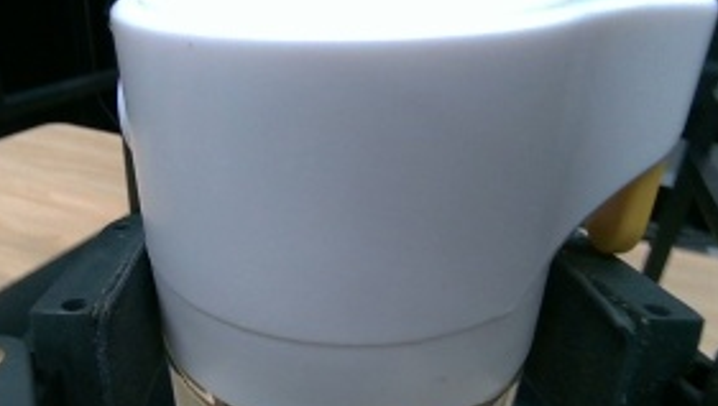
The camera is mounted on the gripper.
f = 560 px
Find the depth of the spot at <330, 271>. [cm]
The distance from the camera to the spot at <330, 271> is 6.2 cm.
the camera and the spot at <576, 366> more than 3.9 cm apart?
yep
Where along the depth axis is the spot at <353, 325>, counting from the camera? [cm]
From the viewpoint of this photo, the spot at <353, 325> is 6.5 cm away.
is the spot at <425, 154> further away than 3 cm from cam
yep
